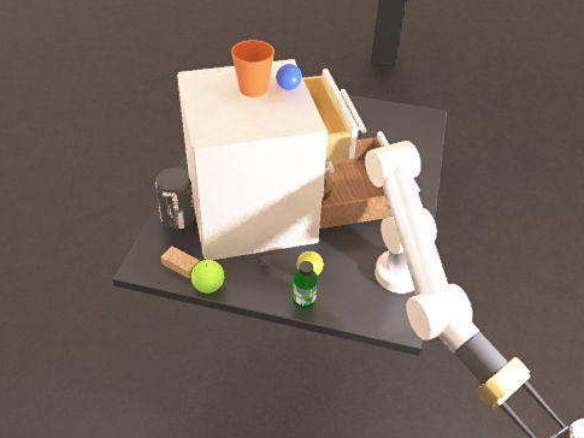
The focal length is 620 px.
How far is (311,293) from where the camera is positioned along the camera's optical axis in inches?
52.20

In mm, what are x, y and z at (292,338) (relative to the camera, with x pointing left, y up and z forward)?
(0, -441, 2300)

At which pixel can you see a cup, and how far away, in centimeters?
(253, 72), 127.8 centimeters

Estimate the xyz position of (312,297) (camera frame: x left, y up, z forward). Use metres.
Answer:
(-0.044, -0.170, 1.342)

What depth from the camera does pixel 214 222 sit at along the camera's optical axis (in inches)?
53.61

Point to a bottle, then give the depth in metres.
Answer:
(305, 285), 1.304 metres

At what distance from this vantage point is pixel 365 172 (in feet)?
5.413

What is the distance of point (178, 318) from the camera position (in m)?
2.346

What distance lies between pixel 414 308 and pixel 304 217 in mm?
387

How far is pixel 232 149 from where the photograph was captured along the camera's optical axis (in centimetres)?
122.9

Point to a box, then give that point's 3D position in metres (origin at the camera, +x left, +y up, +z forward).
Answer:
(180, 261), at (0.255, -0.097, 1.408)

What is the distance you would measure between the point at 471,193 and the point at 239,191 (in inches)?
71.81

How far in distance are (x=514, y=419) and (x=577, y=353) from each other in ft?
4.716

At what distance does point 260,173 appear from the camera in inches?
50.91

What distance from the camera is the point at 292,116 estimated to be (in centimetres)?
129.0

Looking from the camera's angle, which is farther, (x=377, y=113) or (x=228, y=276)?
(x=377, y=113)

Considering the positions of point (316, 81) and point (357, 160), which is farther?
point (357, 160)

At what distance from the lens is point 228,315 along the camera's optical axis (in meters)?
2.361

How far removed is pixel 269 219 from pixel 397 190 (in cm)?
31.2

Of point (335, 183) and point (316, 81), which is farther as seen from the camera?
point (335, 183)

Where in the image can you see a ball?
(288,76)
